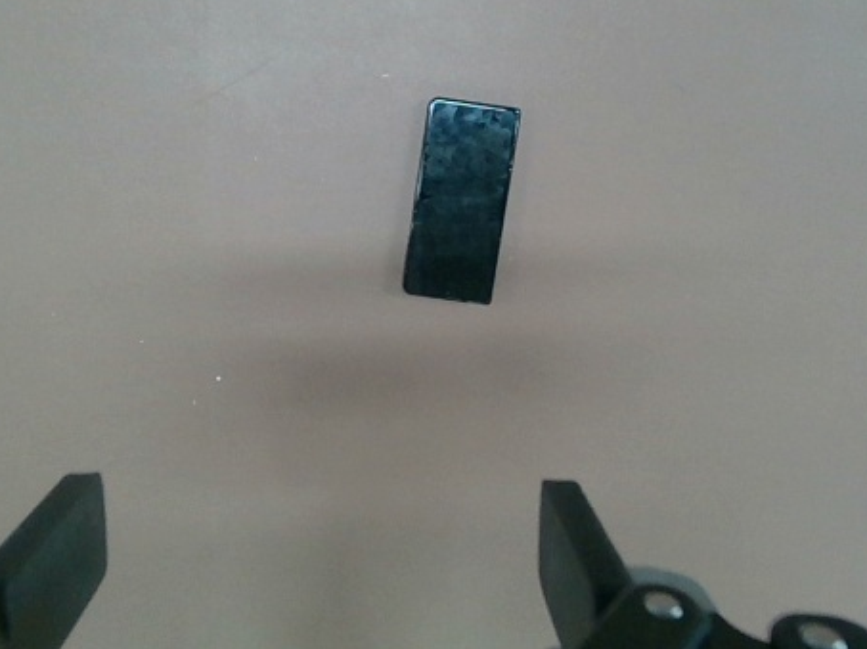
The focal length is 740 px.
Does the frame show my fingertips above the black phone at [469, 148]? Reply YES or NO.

NO

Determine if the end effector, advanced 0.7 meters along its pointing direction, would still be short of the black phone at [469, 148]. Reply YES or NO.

NO

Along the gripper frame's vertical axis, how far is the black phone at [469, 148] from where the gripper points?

up 0.072 meters

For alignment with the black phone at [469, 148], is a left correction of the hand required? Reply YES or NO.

NO

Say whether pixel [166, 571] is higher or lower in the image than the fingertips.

lower

